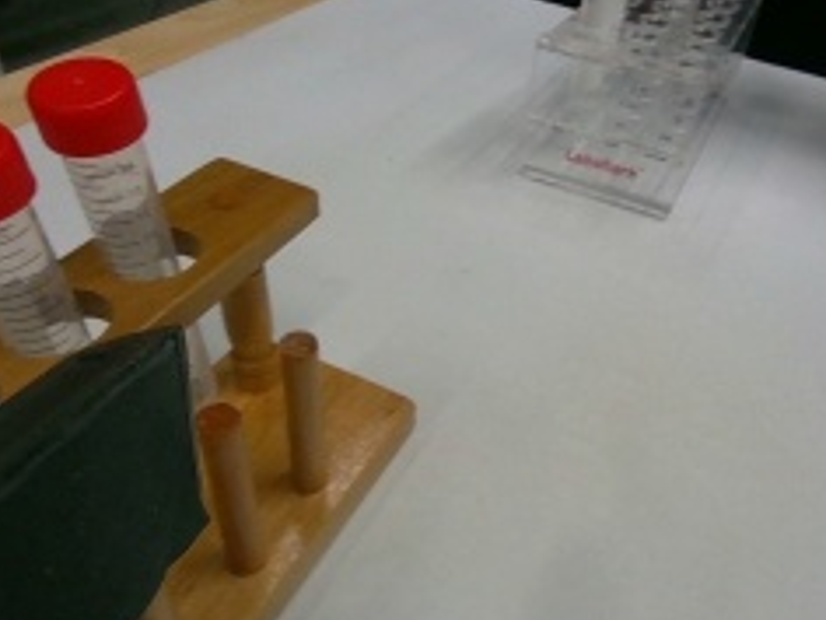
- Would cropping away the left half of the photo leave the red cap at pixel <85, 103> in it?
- no
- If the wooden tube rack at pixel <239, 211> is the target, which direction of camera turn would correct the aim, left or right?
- left
